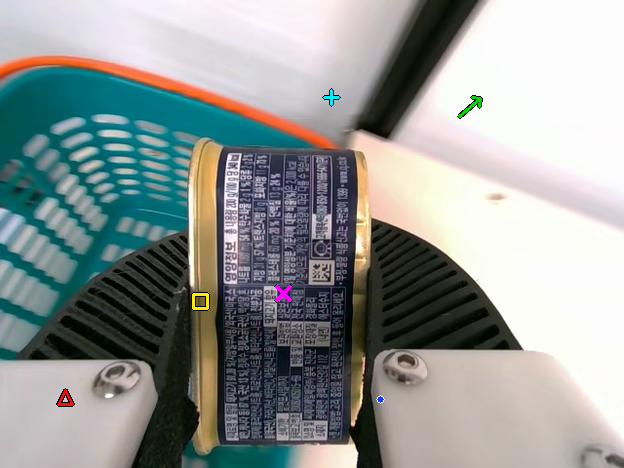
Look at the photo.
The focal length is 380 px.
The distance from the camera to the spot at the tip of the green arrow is 36.8 centimeters.
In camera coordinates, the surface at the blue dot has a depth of 6.2 centimeters.
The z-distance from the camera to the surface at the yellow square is 10.0 centimeters.
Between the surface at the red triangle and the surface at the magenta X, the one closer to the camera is the surface at the red triangle.
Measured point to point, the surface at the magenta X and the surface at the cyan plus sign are 34.9 centimeters apart.
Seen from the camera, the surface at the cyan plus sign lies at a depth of 41.0 centimeters.
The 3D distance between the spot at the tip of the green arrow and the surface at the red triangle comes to 39.9 centimeters.
